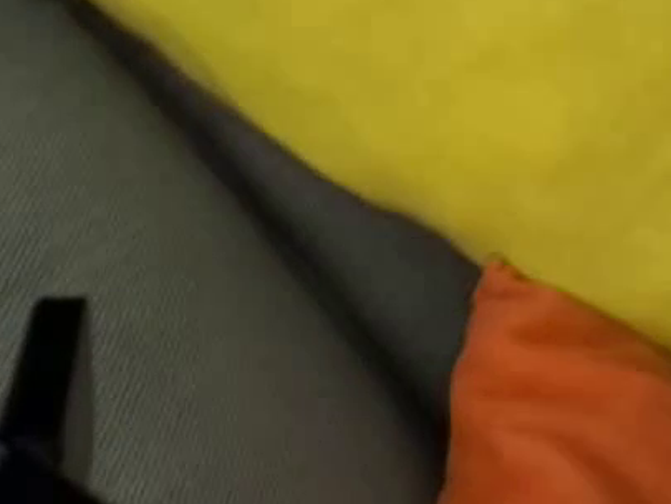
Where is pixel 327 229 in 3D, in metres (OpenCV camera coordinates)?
(-0.005, -0.011, 0.600)

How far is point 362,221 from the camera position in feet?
1.951

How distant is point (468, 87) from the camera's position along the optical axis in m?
0.478

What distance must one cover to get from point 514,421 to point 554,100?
0.417 feet

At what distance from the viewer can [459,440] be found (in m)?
0.524

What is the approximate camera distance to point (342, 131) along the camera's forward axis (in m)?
0.514

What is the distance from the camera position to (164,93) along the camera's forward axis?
59.8 centimetres

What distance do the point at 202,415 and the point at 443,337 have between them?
0.146 m

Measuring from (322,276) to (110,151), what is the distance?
0.419ft

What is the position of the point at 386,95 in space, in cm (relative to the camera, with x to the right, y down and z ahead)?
(2.0, -6.3, 49.2)

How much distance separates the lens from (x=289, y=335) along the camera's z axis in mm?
555

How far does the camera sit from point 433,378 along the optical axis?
600 mm

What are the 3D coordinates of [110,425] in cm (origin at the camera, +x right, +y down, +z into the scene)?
(-8.7, 6.7, 46.5)

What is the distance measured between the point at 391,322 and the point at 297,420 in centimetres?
9.4

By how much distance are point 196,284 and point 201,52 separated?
10.2 cm

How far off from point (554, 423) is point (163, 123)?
0.235 meters

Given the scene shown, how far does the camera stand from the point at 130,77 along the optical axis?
592 mm

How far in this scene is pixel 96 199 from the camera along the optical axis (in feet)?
1.710
